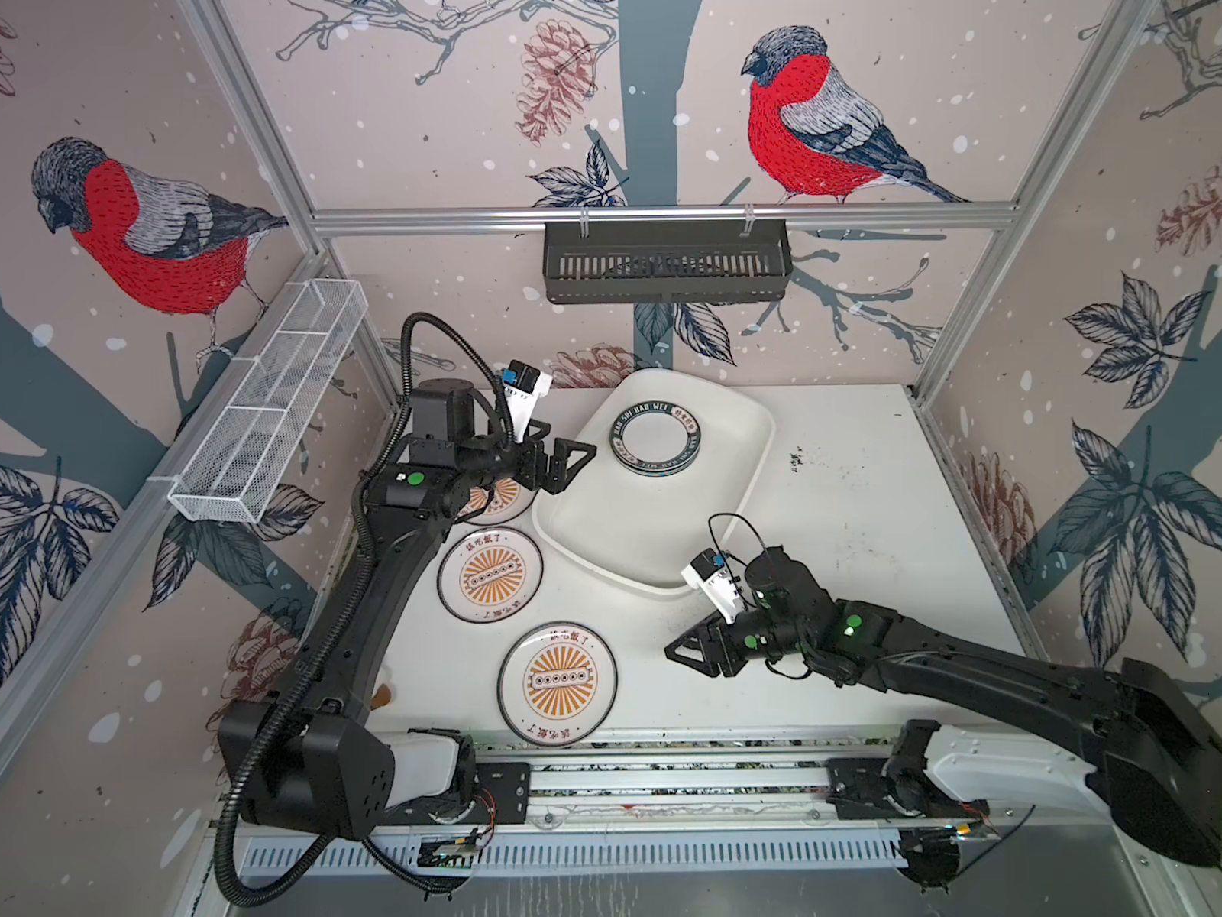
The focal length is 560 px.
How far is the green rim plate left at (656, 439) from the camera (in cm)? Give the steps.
True size: about 18.6 cm
Opposite edges: (609, 439), (703, 439)
Size in pixels = 703 - 609 = 94 px
Distance = focal length * true size / size in pixels = 560 * 18.6 / 94 = 110.8 cm
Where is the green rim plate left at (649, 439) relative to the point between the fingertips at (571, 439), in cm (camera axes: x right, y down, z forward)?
11.9, -0.2, 36.6
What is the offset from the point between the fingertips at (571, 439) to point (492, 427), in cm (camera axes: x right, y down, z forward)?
-9.6, -1.4, -4.8
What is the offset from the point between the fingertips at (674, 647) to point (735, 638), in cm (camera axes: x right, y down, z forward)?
7.0, -3.9, -7.5
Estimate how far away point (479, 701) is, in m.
0.822
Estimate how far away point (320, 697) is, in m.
0.406
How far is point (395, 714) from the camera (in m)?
0.846
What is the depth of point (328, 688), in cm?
41.1
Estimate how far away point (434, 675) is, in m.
0.849
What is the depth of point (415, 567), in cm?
51.0
